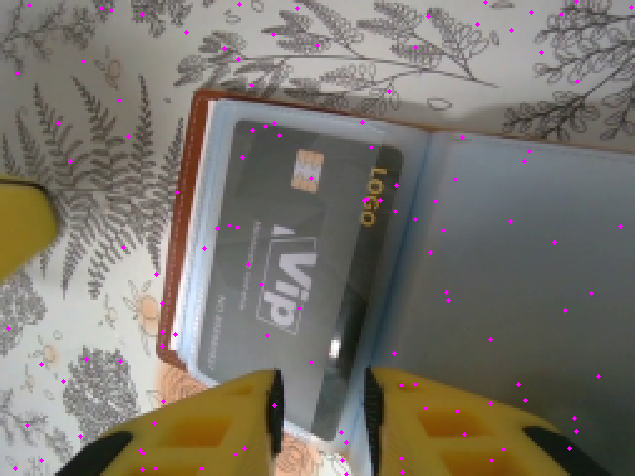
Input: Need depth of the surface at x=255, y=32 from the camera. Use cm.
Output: Approx. 12.9 cm
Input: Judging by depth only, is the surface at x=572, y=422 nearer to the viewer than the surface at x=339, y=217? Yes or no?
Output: Yes
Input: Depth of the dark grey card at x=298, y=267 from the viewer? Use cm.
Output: Approx. 11.2 cm
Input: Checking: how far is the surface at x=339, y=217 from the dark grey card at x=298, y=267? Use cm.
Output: Approx. 2.0 cm
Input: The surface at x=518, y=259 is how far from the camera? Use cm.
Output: Approx. 8.4 cm
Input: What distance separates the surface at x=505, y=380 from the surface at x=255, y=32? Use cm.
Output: Approx. 12.6 cm
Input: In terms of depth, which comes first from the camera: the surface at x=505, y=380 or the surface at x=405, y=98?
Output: The surface at x=505, y=380
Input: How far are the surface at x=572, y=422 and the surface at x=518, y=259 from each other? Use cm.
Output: Approx. 3.6 cm
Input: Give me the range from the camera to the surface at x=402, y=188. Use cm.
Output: Approx. 9.8 cm
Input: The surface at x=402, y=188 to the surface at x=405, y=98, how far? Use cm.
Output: Approx. 3.0 cm
